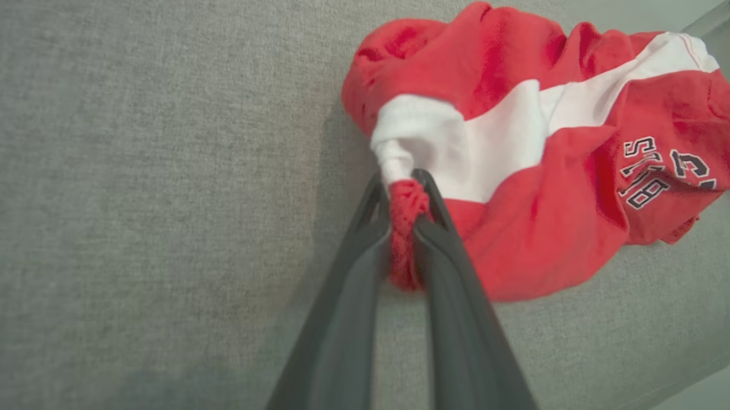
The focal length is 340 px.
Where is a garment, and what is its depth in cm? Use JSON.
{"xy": [560, 152], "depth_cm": 14.9}
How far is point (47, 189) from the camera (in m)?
0.104
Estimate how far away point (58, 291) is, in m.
0.098
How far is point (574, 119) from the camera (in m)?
0.166
